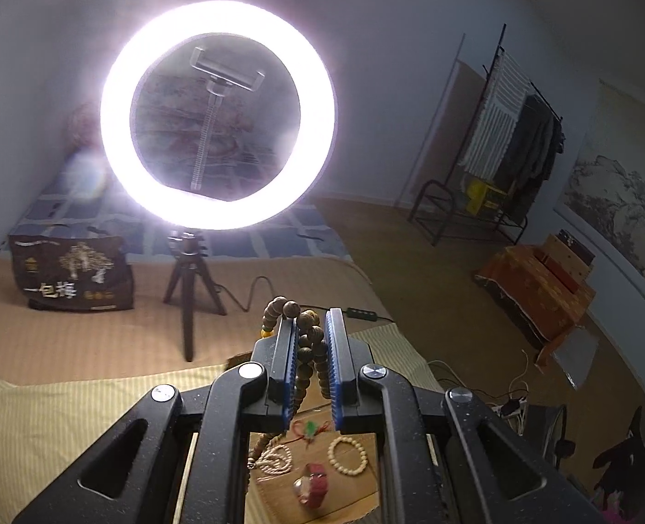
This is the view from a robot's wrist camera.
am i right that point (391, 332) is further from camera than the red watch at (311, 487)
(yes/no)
yes
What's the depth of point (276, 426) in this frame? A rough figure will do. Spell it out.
three inches
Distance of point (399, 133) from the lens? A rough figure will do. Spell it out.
seventy-one inches
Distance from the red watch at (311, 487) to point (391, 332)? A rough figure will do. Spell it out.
fifteen inches
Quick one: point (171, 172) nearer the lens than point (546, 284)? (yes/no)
yes
